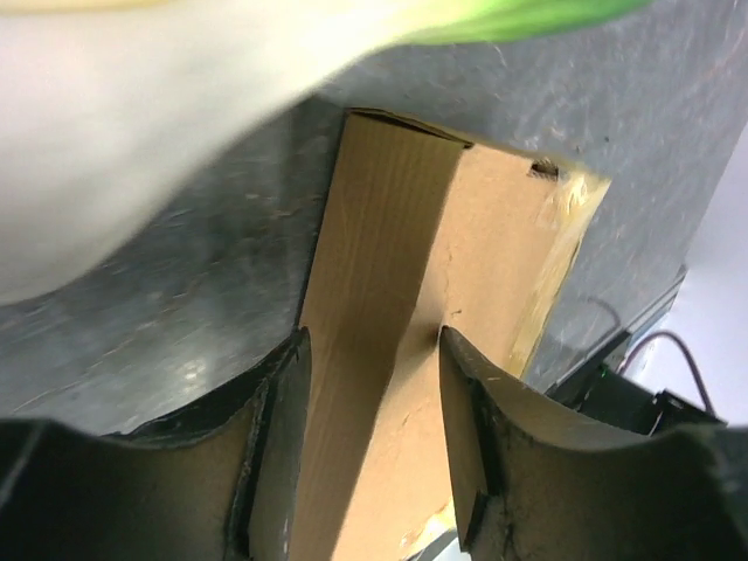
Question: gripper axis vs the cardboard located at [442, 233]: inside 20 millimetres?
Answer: No.

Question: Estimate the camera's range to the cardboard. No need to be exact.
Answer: 123 millimetres.

